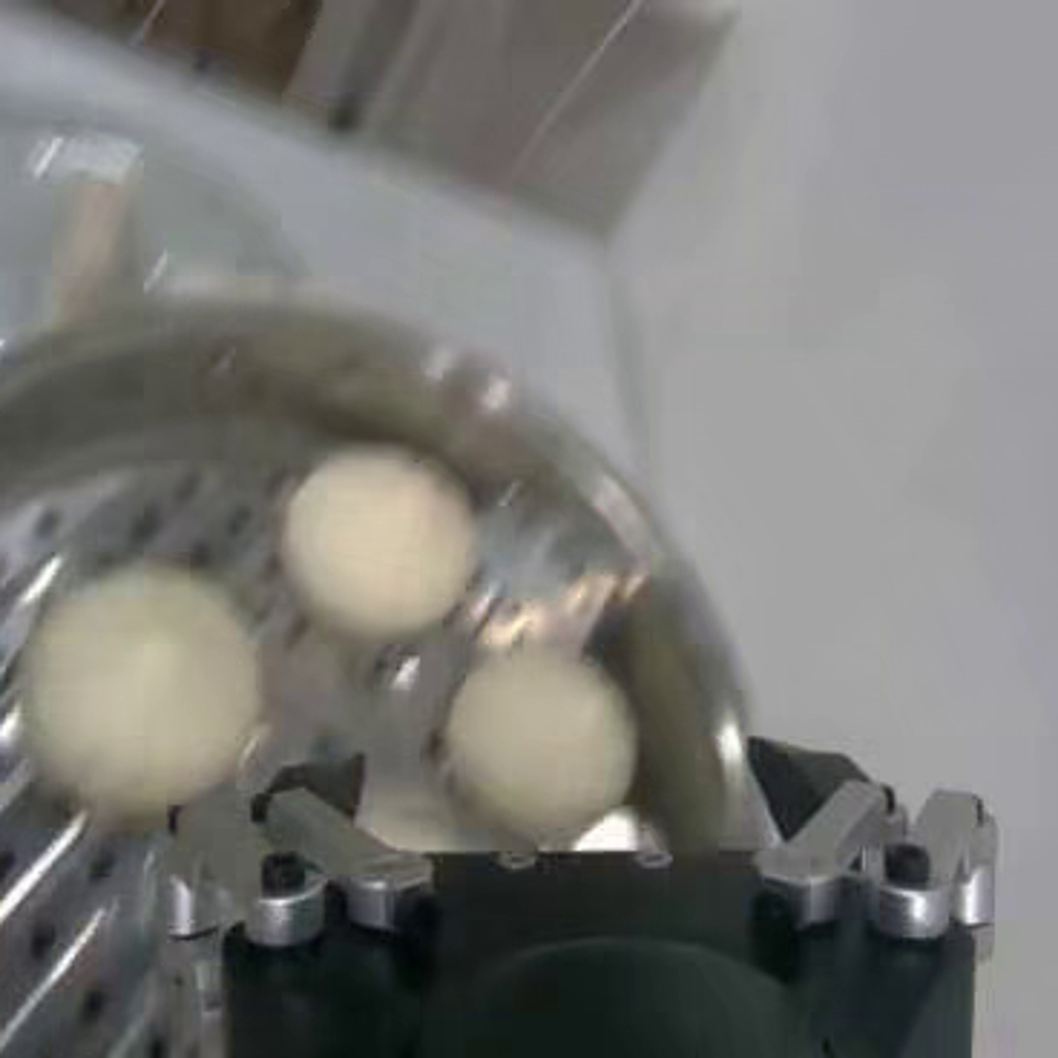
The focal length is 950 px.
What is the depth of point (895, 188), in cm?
58.2
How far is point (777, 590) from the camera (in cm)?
60.5
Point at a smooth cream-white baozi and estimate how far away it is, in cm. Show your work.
Location: (139, 662)
Opposite edges: (140, 564), (140, 815)
Size in the image = 815 − 564 = 251 px
True size ≈ 7.5 cm
Distance from the camera = focal length × true size / size in the image = 950 × 7.5 / 251 = 28.4 cm
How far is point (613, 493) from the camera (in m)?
0.39
